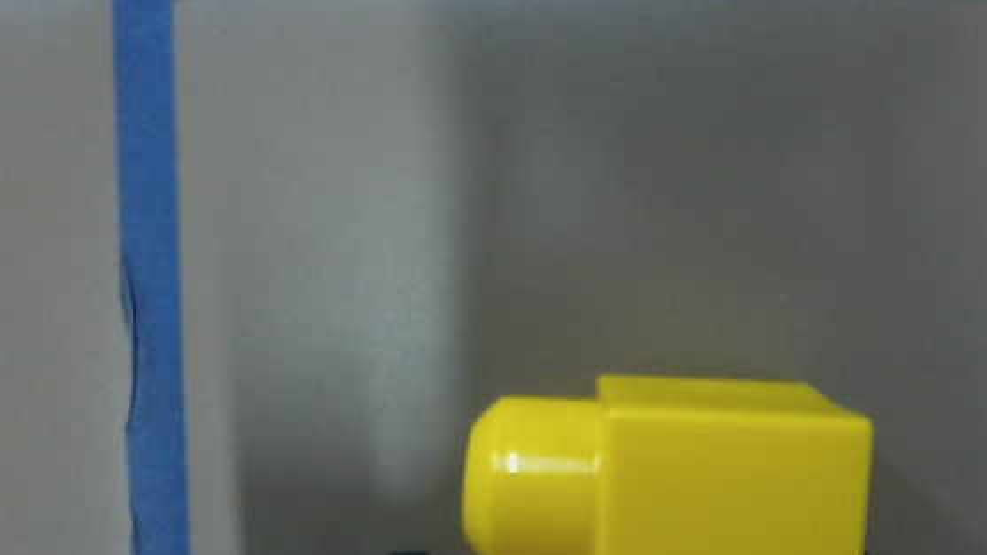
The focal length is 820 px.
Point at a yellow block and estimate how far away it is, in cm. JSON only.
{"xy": [706, 500], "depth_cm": 11.5}
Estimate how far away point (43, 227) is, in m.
0.14
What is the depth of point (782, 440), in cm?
11.5
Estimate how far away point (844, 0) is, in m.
0.14
